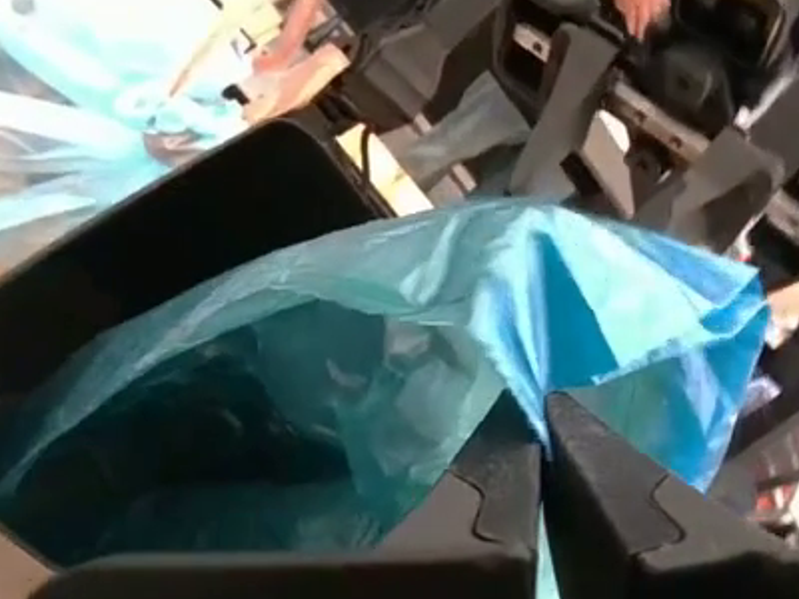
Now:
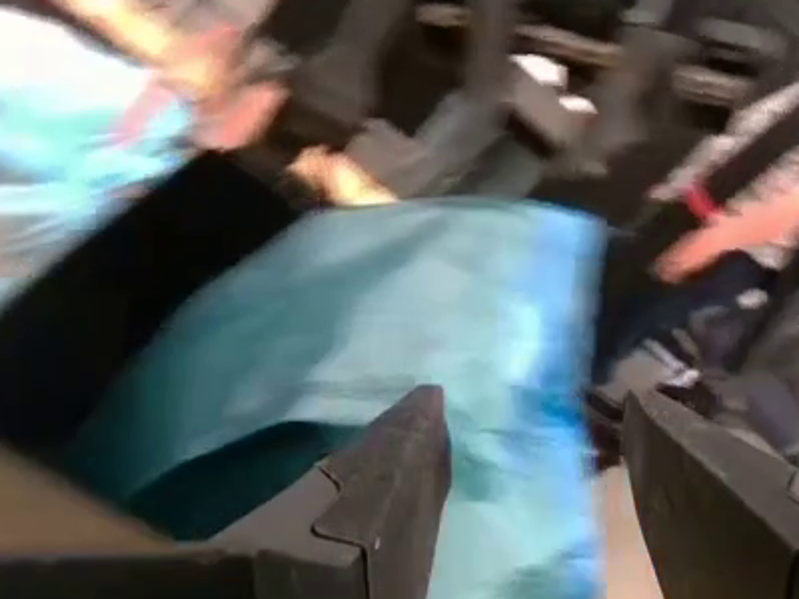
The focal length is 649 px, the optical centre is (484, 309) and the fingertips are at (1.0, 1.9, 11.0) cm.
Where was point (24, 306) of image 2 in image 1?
[44, 265]
